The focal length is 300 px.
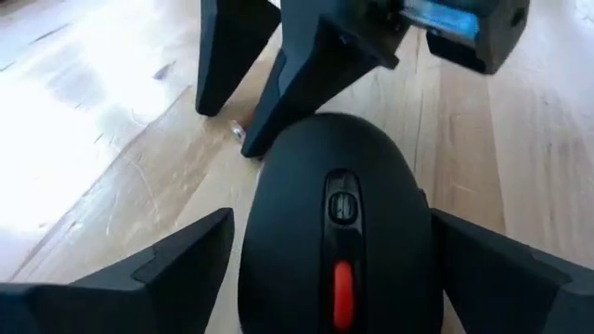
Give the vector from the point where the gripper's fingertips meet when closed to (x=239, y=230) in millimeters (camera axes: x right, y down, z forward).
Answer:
(-34, 6, 13)

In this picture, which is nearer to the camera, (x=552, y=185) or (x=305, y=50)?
(x=305, y=50)

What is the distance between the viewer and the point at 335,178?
3.44 inches

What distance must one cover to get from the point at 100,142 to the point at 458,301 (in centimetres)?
17.1

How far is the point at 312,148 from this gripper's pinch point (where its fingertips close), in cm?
3.0

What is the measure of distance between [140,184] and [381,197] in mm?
108

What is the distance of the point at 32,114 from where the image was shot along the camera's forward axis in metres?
0.167

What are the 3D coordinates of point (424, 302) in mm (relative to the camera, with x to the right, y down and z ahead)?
(33, 35, 79)

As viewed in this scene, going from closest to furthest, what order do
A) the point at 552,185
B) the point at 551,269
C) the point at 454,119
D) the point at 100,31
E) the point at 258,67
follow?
the point at 551,269, the point at 552,185, the point at 454,119, the point at 258,67, the point at 100,31

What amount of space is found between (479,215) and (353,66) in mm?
84

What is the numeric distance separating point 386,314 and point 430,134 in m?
0.110

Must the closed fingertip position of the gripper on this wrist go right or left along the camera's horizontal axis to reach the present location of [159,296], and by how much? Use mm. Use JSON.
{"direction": "left", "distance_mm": 39}

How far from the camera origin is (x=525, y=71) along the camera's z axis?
7.73 inches

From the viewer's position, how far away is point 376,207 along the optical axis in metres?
0.084

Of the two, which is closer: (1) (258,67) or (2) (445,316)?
(2) (445,316)

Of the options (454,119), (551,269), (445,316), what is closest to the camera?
(551,269)

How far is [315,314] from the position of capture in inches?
2.95

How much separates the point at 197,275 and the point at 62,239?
79 millimetres

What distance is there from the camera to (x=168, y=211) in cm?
12.7

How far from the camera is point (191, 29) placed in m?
0.233

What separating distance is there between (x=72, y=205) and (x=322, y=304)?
11.8 cm

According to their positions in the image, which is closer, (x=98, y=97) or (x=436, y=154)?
(x=436, y=154)

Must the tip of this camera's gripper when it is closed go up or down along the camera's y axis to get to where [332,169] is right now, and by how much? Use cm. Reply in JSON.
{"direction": "up", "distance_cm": 1.9}

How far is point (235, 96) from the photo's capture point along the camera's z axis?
0.178 m

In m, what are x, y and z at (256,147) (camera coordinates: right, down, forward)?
(-0.020, -0.011, 0.140)

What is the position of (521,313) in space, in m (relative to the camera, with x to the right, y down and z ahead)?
(0.048, 0.031, 0.065)

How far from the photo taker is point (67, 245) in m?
0.117
